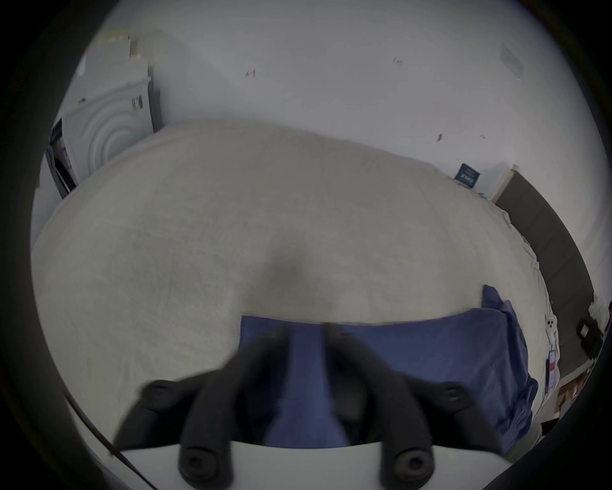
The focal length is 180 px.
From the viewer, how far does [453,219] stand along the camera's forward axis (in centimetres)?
41.4

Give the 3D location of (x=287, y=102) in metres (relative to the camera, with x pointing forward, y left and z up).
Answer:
(0.677, 0.090, 0.671)

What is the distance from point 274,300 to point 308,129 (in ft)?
2.781

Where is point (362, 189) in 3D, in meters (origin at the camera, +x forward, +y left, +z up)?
(0.399, -0.131, 0.131)

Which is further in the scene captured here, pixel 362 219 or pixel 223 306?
pixel 362 219

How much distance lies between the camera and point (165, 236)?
0.747ft

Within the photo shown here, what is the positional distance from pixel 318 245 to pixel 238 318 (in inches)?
5.85

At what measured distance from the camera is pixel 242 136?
53.2 cm

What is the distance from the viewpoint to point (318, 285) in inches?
8.86

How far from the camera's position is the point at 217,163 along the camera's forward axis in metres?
0.384

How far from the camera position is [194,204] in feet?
0.916

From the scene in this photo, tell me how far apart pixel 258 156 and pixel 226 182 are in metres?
0.148

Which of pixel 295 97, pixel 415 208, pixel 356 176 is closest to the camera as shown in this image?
pixel 415 208

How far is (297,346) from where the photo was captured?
16.4cm

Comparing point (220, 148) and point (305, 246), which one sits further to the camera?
point (220, 148)

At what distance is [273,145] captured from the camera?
497 mm

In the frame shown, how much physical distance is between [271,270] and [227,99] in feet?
3.148

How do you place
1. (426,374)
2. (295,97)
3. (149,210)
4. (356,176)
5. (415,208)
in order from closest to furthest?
(426,374) → (149,210) → (415,208) → (356,176) → (295,97)

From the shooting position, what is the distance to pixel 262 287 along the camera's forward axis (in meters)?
0.211

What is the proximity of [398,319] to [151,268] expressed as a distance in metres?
0.347

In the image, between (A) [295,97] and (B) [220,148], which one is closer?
(B) [220,148]

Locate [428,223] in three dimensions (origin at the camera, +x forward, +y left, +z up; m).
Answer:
(0.366, -0.292, 0.052)

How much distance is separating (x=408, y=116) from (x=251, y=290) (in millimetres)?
965
